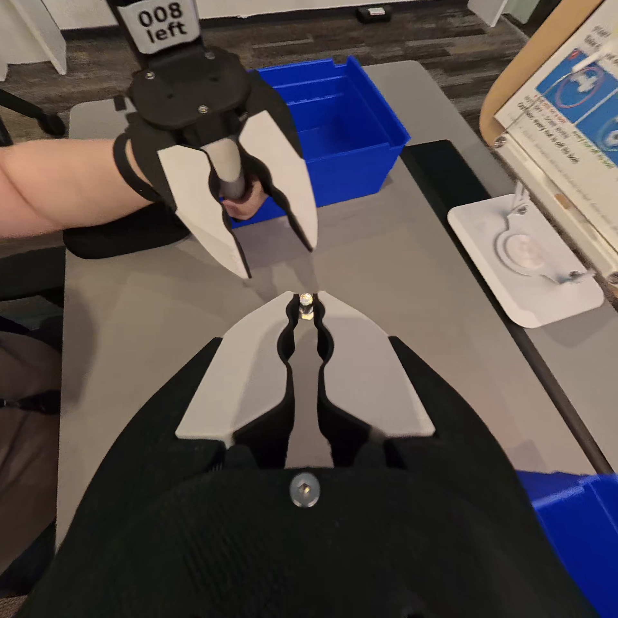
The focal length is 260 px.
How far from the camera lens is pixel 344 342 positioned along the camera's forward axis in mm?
94

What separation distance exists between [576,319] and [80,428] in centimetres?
66.7

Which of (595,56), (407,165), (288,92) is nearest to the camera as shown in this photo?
(595,56)

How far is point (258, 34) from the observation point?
2031mm

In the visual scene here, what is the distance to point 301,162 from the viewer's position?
6.28 inches

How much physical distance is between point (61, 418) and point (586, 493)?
54.1 centimetres

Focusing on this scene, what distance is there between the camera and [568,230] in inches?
10.33

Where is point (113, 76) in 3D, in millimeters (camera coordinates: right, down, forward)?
(-1307, -1555, 1733)

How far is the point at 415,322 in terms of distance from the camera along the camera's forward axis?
365mm

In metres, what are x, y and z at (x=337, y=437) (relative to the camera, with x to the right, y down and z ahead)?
(0.008, 0.036, 0.073)

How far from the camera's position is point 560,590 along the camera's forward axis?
4.1 cm

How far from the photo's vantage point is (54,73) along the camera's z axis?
1715mm

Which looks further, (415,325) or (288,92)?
(288,92)

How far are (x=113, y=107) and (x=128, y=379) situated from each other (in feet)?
1.76

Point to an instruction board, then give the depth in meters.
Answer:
(568,110), 0.263 meters

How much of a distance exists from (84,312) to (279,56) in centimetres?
246.6

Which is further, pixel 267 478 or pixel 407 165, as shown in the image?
pixel 407 165

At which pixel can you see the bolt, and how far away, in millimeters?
(305, 309), 144 millimeters

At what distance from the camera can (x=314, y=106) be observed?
47.0 centimetres
